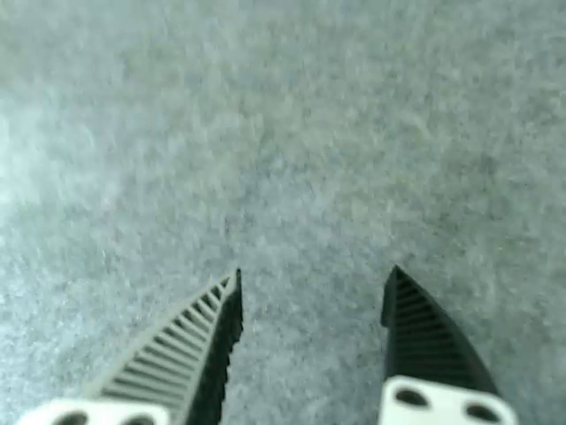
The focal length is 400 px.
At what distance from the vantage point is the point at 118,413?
6.8 cm

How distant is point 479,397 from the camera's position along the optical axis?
72 millimetres

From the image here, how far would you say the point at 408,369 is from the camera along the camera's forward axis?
0.263 ft

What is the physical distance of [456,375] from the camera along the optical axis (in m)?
0.078

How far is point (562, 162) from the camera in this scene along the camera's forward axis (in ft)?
0.621

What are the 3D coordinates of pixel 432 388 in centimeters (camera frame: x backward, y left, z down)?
(-7.3, -2.7, 3.2)

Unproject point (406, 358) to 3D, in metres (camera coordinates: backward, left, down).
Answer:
(-0.083, -0.026, 0.030)

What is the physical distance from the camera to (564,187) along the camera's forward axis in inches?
7.27

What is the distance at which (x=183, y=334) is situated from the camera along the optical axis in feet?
0.297

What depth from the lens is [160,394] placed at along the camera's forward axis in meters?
0.075

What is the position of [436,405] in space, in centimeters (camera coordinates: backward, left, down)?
(-7.0, -2.7, 3.3)

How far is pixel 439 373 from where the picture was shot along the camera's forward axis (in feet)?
0.259
